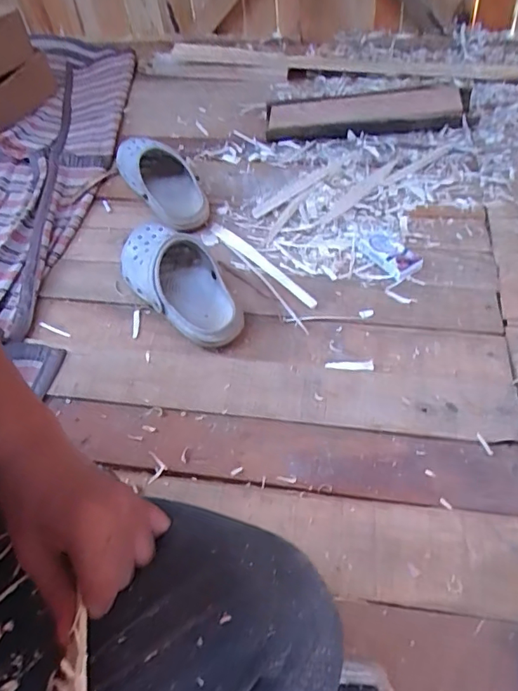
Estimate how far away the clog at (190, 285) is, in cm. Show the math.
Edges: (129, 234), (241, 331)
Real span ≈ 21.7 cm
Span in the image = √((241 − 129)² + (331 − 234)²) = 148 px
Focal length ≈ 500 px
Depth = focal length × real span / span in the image = 500 × 21.7 / 148 = 73.3 cm
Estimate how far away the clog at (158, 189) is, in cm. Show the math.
Edges: (125, 139), (204, 224)
Real span ≈ 21.0 cm
Span in the image = √((204 − 125)² + (224 − 139)²) = 116 px
Depth = focal length × real span / span in the image = 500 × 21.0 / 116 = 90.5 cm
